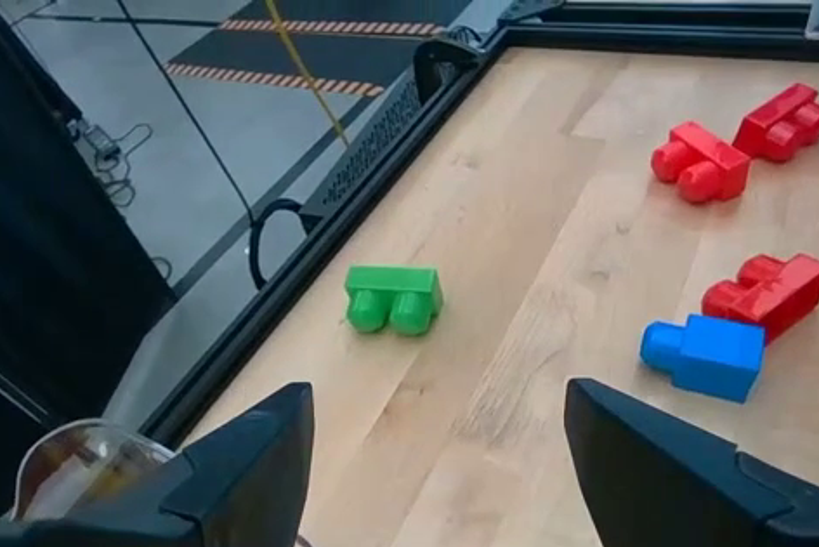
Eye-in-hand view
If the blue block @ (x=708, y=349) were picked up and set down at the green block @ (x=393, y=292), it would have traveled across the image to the left.
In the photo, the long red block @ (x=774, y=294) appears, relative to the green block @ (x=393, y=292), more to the right.
